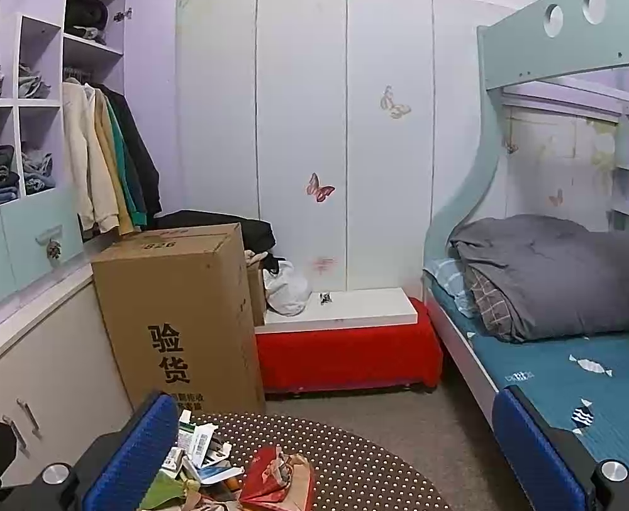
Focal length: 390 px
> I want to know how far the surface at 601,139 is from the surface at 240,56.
190 centimeters.
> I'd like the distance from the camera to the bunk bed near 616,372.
95 centimeters.
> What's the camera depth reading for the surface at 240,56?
157 centimeters.
